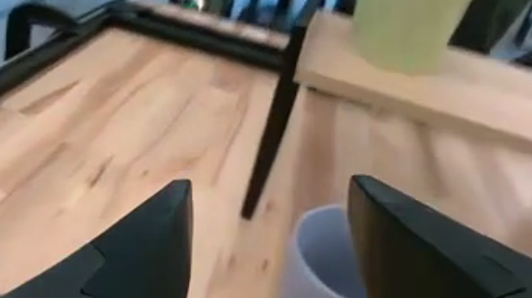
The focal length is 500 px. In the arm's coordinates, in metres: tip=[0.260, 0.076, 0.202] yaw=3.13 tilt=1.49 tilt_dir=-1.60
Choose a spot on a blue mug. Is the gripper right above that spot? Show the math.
Blue mug: pixel (318, 295)
Where the gripper would land: below the image
Offset right in the image ≈ 0.064 m
Offset up in the image ≈ 0.102 m
Image right, in the arm's axes = (cos(yaw), sin(yaw)) = (cos(3.13), sin(3.13)) = (-1.000, 0.012)
Image up, in the arm's axes = (-sin(yaw), cos(yaw)) = (-0.012, -1.000)
Move = offset right × image right + offset up × image up = 0.064 × (-1.000, 0.012) + 0.102 × (-0.012, -1.000) = (-0.065, -0.101) m
New position = tip + move = (0.260, 0.076) + (-0.065, -0.101) = (0.195, -0.025) m
Length of the move = √((-0.065)² + (-0.101)²) = 0.120 m
Lined up (within 0.02 m)? 0.120 ≥ 0.02, so no
